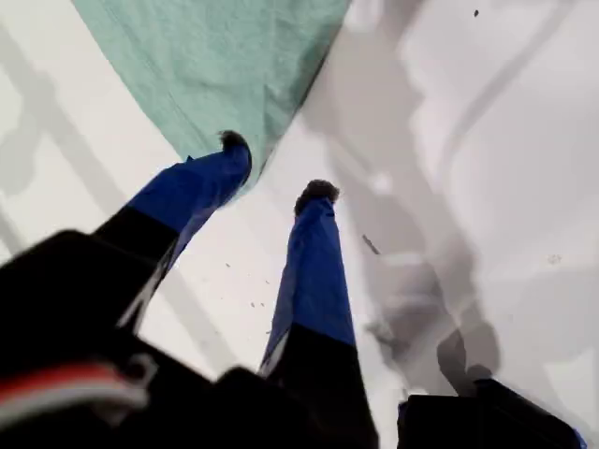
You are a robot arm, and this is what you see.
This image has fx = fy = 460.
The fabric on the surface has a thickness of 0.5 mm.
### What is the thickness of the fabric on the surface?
The fabric is 0.5 mm thick.

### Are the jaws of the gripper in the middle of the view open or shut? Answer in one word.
Open

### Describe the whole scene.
A black gripper with blue-wrapped fingers and dark tips reaches over a white surface. A pale green piece of fabric comes to a point near the fingertips. Shadows fall across the surface, which has a few small dark specks, and part of another dark object shows at the lower right.

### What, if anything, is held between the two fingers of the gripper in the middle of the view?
Nothing is held between the gripper's fingers.

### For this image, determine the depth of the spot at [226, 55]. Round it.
28 centimetres

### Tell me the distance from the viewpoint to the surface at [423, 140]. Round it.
26 centimetres

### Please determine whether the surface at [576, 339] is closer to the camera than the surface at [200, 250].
Yes

